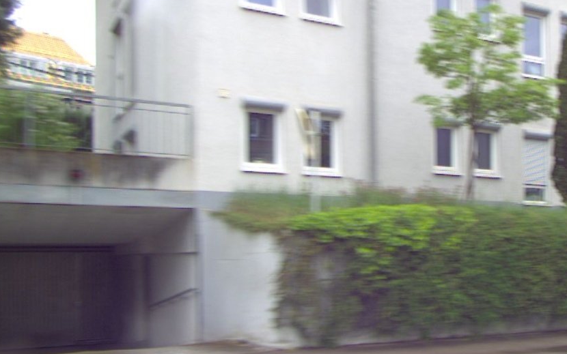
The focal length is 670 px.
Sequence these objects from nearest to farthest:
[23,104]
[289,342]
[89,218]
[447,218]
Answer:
[289,342]
[447,218]
[23,104]
[89,218]

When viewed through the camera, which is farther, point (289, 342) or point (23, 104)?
point (23, 104)

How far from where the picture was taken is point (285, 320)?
886 cm

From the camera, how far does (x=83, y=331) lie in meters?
18.2

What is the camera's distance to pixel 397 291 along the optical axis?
916 cm

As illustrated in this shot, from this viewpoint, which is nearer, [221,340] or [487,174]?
[221,340]

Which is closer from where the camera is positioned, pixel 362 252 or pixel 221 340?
pixel 362 252

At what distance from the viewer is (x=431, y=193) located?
10891mm

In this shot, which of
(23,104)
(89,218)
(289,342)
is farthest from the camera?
(89,218)

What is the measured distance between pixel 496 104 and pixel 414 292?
4.12m

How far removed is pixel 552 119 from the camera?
13.1 metres

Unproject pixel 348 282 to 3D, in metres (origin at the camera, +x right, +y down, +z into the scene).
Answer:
(0.87, 1.36, 8.93)

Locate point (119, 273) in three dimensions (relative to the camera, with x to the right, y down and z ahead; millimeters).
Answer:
(-4296, 2495, 18195)

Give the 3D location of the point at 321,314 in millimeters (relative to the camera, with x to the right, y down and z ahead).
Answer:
(516, 1782, 8932)

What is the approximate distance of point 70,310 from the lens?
59.5ft

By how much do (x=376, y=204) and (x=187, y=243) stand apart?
4.01 metres

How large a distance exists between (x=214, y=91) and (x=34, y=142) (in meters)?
3.04

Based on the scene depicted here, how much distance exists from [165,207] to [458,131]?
6.15 meters

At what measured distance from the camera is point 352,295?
8943 mm

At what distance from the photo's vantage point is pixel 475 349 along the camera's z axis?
369 inches

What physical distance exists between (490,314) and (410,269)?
1696mm

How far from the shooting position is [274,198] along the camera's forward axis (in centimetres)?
1028

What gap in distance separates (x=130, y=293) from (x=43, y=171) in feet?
21.1
